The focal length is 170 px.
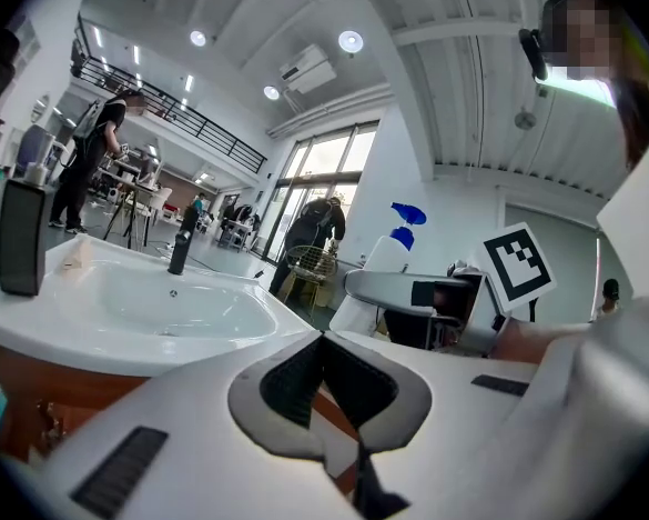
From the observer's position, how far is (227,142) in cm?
451.3

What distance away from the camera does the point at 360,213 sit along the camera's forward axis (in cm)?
279.2

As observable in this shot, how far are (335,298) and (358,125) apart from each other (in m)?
4.370

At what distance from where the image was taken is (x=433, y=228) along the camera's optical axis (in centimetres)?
204.0

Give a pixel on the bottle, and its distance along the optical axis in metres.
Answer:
(392, 259), 0.165 metres

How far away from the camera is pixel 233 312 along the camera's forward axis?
1.316 feet

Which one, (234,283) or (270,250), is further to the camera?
(270,250)

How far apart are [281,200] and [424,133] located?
4.254m

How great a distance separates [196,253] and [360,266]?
250.8 cm

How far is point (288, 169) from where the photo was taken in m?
5.111

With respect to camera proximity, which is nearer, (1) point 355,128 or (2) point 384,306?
(2) point 384,306

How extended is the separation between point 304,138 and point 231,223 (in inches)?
148.44

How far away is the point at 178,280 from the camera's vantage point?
1.139 ft

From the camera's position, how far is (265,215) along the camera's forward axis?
5.191 metres

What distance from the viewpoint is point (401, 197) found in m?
2.398

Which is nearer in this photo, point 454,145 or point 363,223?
point 454,145

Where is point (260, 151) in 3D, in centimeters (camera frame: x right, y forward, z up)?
(-244.9, 541.1, 409.8)

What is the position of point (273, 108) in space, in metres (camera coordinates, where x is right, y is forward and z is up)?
(-1.825, 4.545, 5.415)
